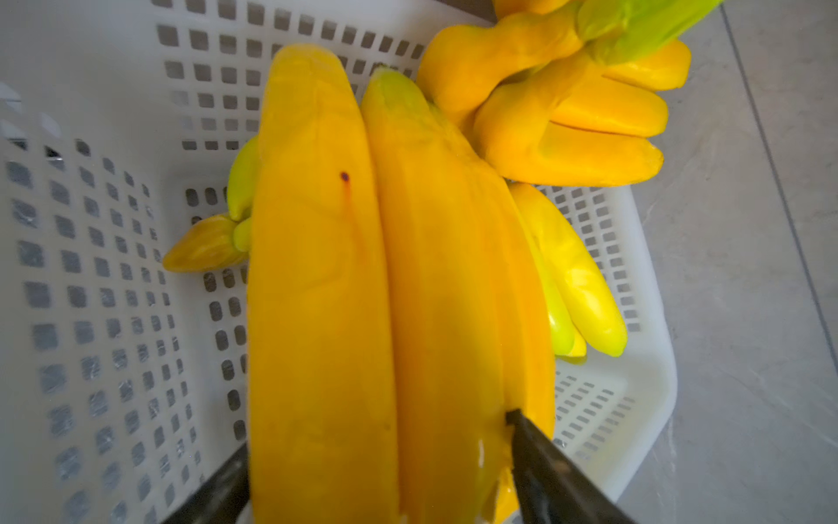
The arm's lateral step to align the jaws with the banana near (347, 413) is 0.5 in to the left.
